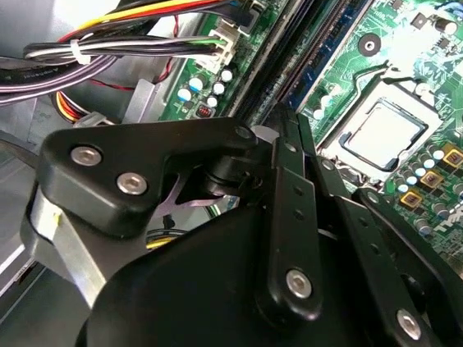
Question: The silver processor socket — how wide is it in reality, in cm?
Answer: About 6.3 centimetres

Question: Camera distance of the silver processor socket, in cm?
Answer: About 18.4 centimetres

